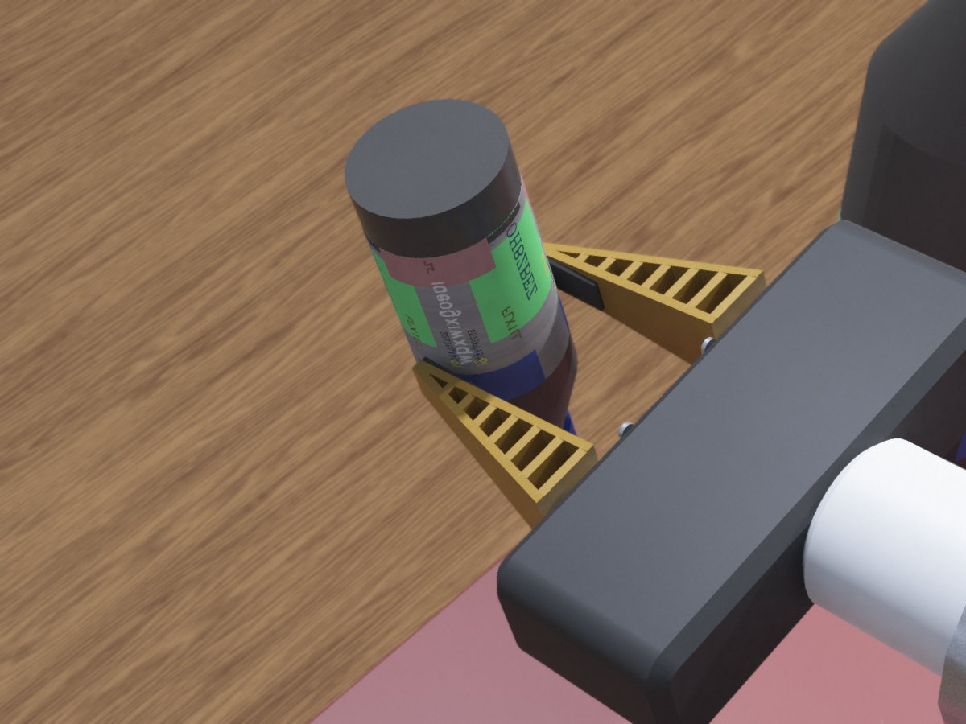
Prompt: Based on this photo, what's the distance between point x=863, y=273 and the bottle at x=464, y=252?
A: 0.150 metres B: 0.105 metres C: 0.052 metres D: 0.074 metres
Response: B

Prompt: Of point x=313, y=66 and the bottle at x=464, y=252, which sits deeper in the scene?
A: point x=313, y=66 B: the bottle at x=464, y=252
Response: A

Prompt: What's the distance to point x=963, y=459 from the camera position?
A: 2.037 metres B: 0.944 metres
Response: B

